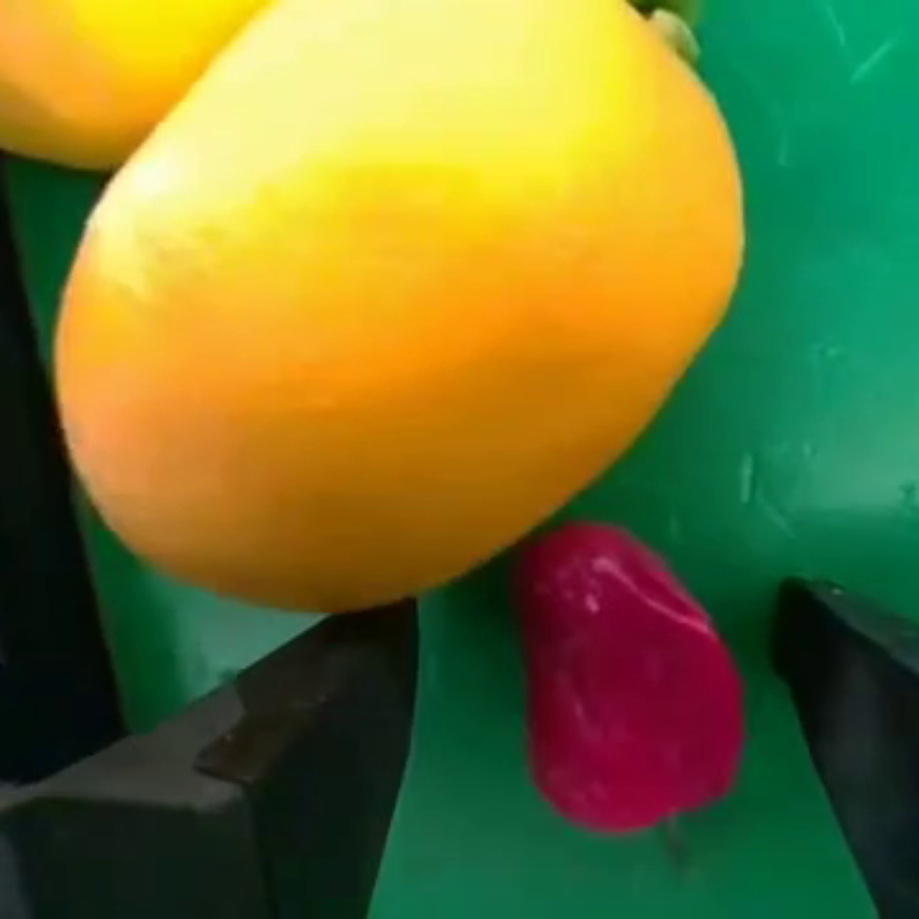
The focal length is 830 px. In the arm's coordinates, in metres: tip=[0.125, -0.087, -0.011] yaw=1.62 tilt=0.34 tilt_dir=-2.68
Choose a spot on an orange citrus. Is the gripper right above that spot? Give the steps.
Orange citrus: pixel (396, 282)
Where the gripper would land: (607, 610)
Offset right in the image ~ -0.012 m
Offset up in the image ~ 0.035 m
Image right, in the arm's axes = (cos(yaw), sin(yaw)) = (cos(1.62), sin(1.62)) = (-0.049, 0.999)
Image up, in the arm's axes = (-sin(yaw), cos(yaw)) = (-0.999, -0.049)
Move = offset right * image right + offset up * image up = -0.012 * (-0.049, 0.999) + 0.035 * (-0.999, -0.049) = (-0.034, -0.014) m
Goal = tip + move = (0.125, -0.087) + (-0.034, -0.014) = (0.091, -0.101) m
Distance to move = sqrt((-0.034)**2 + (-0.014)**2) = 0.037 m
Lined up (within 0.02 m)? 0.037 >= 0.02, so no
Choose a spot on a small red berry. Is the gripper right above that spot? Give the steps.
Small red berry: pixel (626, 680)
Where the gripper would land: (607, 610)
Offset right in the image ~ 0.004 m
Offset up in the image ~ -0.003 m
Image right, in the arm's axes = (cos(yaw), sin(yaw)) = (cos(1.62), sin(1.62)) = (-0.049, 0.999)
Image up, in the arm's axes = (-sin(yaw), cos(yaw)) = (-0.999, -0.049)
Move = offset right * image right + offset up * image up = 0.004 * (-0.049, 0.999) + (-0.003) * (-0.999, -0.049) = (0.003, 0.004) m
Goal = tip + move = (0.125, -0.087) + (0.003, 0.004) = (0.128, -0.083) m
Distance to move = sqrt(0.003**2 + 0.004**2) = 0.005 m
Lined up (within 0.02 m)? 0.005 < 0.02, so yes
